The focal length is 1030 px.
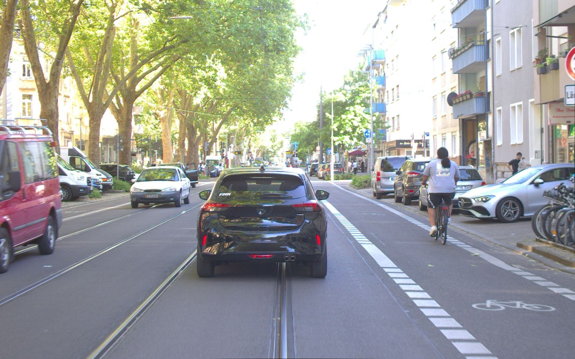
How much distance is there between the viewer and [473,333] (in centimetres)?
959

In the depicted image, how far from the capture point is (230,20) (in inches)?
2404

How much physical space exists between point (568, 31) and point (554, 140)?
14.4ft

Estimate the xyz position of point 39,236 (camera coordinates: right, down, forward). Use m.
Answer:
(-3.79, 0.92, 15.79)

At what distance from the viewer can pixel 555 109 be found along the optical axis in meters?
40.8

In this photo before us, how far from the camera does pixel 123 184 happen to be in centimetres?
5772

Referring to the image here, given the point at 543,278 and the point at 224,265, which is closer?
the point at 224,265

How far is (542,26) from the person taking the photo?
42.7m

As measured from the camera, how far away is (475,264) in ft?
53.6

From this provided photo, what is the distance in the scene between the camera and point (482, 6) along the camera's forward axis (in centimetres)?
5403

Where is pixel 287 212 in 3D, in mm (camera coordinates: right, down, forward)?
(27, 441, 12525)

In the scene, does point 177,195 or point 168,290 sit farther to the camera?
point 177,195

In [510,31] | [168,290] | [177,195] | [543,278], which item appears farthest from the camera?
[510,31]

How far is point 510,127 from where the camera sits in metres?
49.8

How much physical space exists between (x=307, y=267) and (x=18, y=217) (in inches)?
167

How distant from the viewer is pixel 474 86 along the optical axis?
200ft

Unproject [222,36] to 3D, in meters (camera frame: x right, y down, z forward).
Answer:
(-3.78, -8.22, 61.00)

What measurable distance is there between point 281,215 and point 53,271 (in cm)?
367

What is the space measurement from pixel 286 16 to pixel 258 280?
55237 millimetres

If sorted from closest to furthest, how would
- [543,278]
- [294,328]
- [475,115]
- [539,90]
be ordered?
[294,328], [543,278], [539,90], [475,115]

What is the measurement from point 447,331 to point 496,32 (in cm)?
4543

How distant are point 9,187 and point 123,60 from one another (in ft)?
172

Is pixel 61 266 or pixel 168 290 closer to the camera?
pixel 168 290
